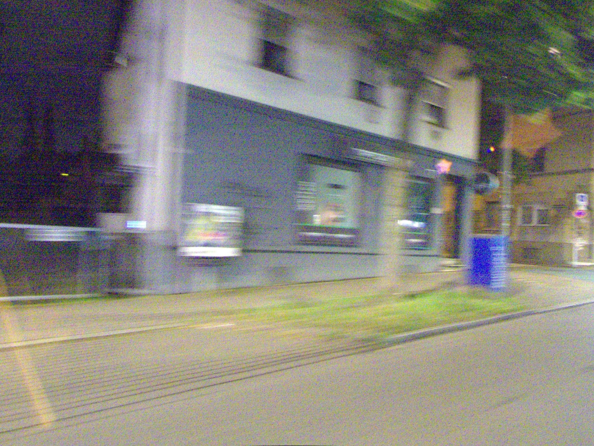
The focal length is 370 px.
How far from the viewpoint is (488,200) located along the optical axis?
24561mm

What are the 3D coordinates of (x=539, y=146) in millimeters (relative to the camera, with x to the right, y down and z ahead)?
(14628, -4436, 22250)

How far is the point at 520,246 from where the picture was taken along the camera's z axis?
22594 mm

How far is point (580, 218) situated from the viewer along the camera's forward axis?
2073 centimetres

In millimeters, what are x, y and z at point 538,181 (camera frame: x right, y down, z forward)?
(14361, -2366, 21908)

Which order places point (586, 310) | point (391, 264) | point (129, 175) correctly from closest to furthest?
point (391, 264) < point (586, 310) < point (129, 175)

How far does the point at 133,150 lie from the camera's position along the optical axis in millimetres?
9130

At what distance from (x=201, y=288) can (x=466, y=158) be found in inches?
401

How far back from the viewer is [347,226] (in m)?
10.3

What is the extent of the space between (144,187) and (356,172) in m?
5.93

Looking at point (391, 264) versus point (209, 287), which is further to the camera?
point (209, 287)

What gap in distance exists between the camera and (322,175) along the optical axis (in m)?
10.1

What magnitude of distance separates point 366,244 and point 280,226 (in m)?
2.95

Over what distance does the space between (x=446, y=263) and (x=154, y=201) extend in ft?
30.9

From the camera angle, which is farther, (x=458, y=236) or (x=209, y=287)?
(x=458, y=236)

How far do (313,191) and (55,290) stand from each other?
247 inches

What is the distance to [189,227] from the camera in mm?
7268

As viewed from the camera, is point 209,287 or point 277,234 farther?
point 277,234

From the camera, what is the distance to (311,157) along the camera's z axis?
377 inches

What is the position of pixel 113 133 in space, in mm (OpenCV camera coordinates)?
(-6653, -3107, 13219)

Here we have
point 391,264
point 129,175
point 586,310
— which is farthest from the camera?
point 129,175

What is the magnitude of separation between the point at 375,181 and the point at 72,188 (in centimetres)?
4626

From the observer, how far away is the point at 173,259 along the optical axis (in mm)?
7495
